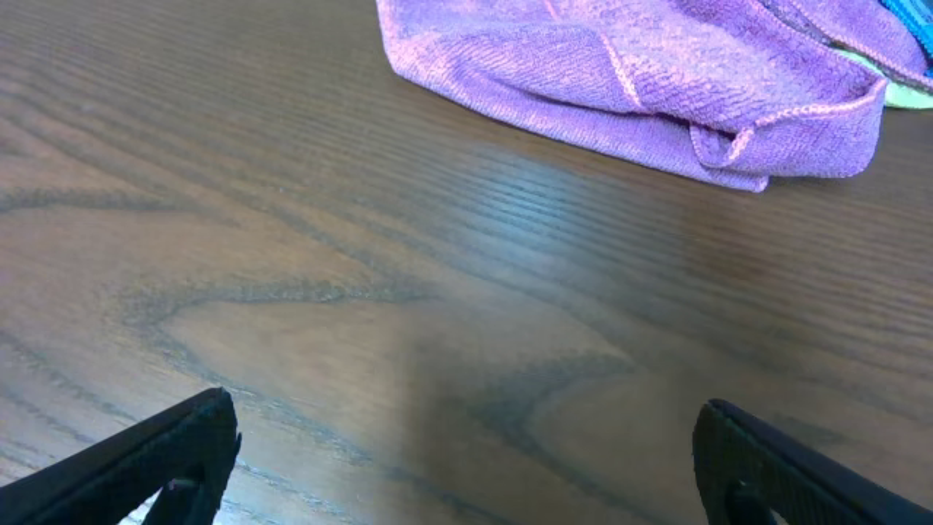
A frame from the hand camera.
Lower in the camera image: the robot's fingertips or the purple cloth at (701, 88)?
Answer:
In the camera image, the robot's fingertips appear lower than the purple cloth at (701, 88).
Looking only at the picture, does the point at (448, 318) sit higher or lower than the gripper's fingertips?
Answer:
In the picture, the point at (448, 318) appears higher than the gripper's fingertips.
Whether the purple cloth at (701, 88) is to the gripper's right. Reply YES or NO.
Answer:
YES
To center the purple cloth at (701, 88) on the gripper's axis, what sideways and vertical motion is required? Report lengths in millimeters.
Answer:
Move 95 mm right and 56 mm up.
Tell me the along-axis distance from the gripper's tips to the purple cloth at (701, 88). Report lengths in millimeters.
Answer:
I'd say 129 mm.
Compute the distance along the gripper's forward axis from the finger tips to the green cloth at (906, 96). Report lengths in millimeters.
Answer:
Around 181 mm forward.
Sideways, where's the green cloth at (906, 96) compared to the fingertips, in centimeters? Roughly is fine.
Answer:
Just about 22 cm right.
